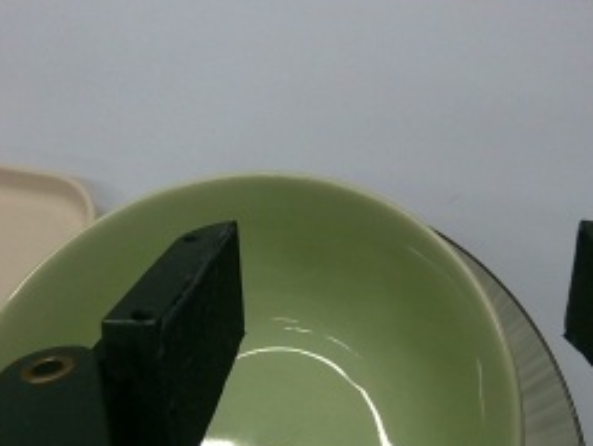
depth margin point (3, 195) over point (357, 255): 9.8 centimetres
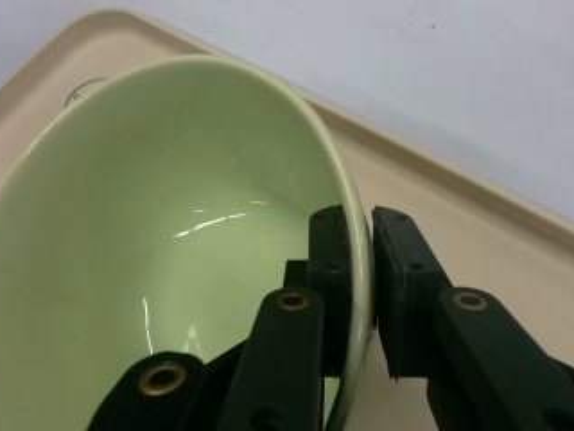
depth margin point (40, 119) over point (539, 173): 8.5 centimetres
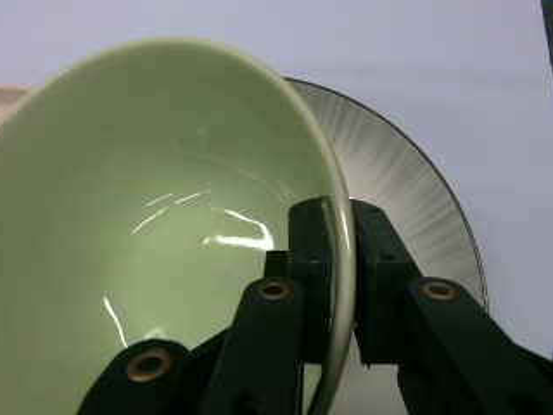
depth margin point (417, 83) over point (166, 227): 4.2 centimetres
